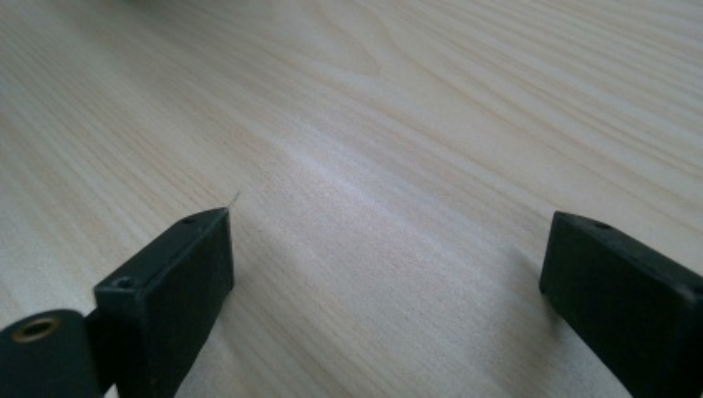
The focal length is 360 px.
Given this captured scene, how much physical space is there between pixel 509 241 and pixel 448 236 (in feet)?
0.060

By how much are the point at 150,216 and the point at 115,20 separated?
0.339 feet

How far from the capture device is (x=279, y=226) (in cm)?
11.0

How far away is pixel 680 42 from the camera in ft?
0.484

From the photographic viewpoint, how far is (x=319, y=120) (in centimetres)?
12.9

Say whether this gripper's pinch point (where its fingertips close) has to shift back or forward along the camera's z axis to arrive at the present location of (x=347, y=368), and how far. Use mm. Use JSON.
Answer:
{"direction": "back", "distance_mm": 22}

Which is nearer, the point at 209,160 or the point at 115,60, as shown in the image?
the point at 209,160

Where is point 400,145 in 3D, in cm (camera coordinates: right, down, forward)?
(1.7, -1.8, 12.4)

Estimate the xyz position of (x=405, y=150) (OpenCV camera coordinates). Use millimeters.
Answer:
(19, -17, 123)

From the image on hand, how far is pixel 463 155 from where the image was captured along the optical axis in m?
0.122

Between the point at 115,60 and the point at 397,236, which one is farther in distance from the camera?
the point at 115,60

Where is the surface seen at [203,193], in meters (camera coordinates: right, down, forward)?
(-0.047, -0.002, 0.115)

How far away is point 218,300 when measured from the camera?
0.264 feet

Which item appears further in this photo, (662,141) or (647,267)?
(662,141)

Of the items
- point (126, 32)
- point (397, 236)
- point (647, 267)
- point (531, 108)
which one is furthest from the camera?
point (126, 32)

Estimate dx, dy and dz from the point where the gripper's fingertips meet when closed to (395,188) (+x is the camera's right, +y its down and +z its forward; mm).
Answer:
(5, -10, 4)

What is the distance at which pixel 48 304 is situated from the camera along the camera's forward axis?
0.099m

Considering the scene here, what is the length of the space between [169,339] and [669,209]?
14.1cm

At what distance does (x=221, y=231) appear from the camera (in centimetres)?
8.0

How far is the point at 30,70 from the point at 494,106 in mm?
181

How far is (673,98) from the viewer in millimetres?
133

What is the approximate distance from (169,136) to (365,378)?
10.1 centimetres

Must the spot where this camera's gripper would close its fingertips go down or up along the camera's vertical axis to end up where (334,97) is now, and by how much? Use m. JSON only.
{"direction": "up", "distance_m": 0.044}

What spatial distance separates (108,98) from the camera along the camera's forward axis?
13.4 centimetres

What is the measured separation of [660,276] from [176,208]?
0.119 metres

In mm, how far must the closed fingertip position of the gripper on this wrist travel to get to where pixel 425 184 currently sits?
19

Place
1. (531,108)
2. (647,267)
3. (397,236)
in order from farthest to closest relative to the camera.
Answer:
(531,108), (397,236), (647,267)
